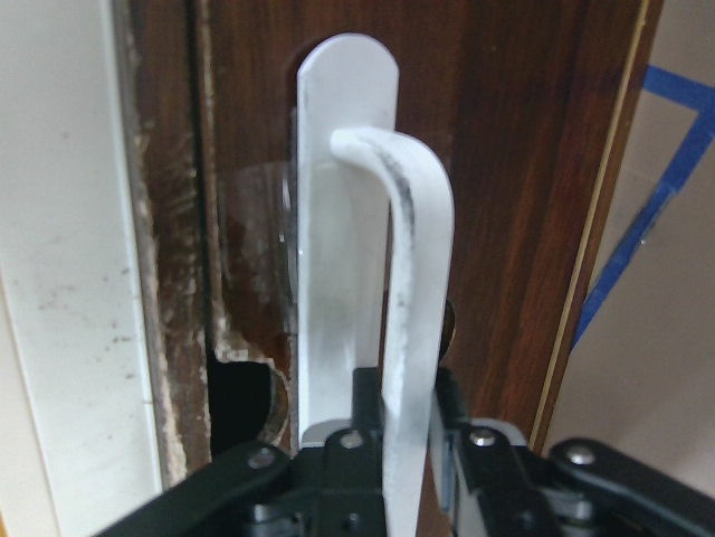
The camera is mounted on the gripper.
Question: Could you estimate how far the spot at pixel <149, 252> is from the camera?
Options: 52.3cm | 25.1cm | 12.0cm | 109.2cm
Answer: 12.0cm

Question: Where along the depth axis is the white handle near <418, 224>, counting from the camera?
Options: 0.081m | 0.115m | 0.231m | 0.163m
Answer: 0.115m

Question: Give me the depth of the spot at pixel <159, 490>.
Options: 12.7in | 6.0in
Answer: 6.0in

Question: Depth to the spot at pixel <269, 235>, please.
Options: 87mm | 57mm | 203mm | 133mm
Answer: 133mm

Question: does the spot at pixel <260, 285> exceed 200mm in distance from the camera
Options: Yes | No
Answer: No

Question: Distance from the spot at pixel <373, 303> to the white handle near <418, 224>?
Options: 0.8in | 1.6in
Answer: 1.6in

